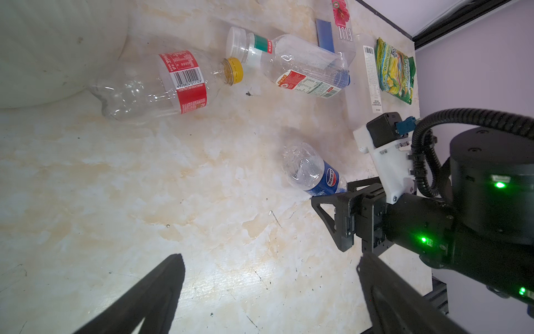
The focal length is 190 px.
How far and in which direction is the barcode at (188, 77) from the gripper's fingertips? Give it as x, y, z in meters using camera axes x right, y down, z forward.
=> [-0.086, -0.132, 0.104]
